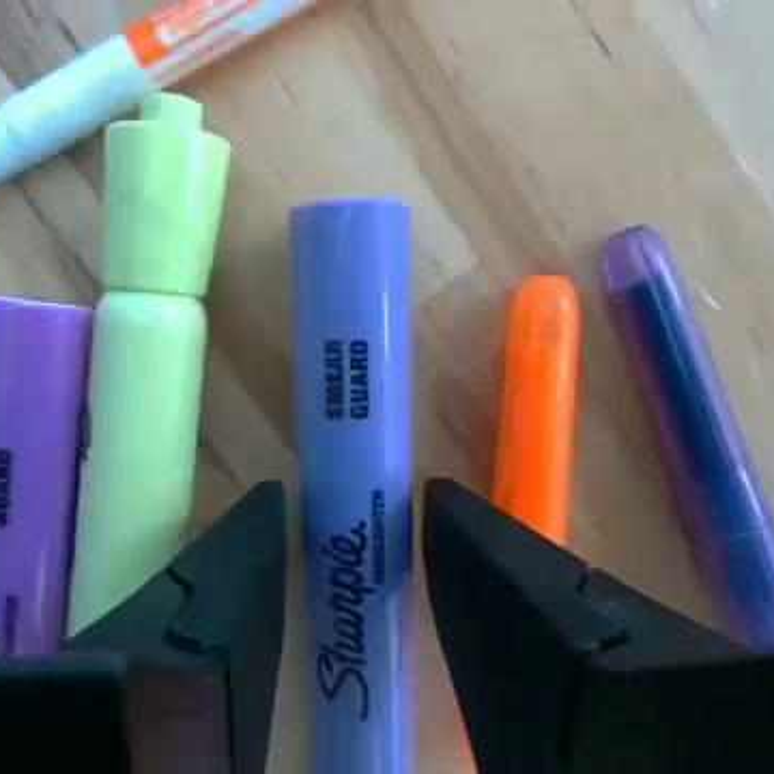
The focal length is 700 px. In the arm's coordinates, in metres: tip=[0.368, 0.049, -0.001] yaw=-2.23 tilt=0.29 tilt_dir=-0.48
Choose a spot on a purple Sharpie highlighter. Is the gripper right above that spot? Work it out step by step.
Purple Sharpie highlighter: pixel (349, 465)
Spot straight below the gripper: (361, 507)
Offset right in the image ≈ -0.003 m
Offset up in the image ≈ 0.009 m
Image right, in the arm's axes = (cos(yaw), sin(yaw)) = (cos(-2.23), sin(-2.23)) = (-0.612, -0.790)
Image up, in the arm's axes = (-sin(yaw), cos(yaw)) = (0.790, -0.612)
Move = offset right * image right + offset up * image up = -0.003 * (-0.612, -0.790) + 0.009 * (0.790, -0.612) = (0.009, -0.003) m
Goal = tip + move = (0.368, 0.049) + (0.009, -0.003) = (0.377, 0.046) m
Distance to move = sqrt(0.009^2 + (-0.003)^2) = 0.009 m
Lined up (within 0.02 m)? 0.009 < 0.02, so yes
